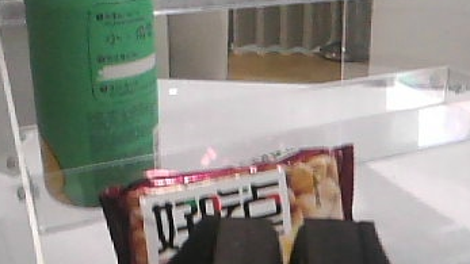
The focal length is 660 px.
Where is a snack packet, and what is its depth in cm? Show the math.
Location: (289, 188)
Edges: (113, 242), (353, 190)
Size in the image = √((353 - 113)² + (242 - 190)²) = 246 px
Real size ≈ 13.6 cm
Depth = focal length × real size / size in the image = 660 × 13.6 / 246 = 36.5 cm
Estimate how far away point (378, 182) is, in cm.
64.3
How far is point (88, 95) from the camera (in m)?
0.343
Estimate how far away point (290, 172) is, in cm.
36.2
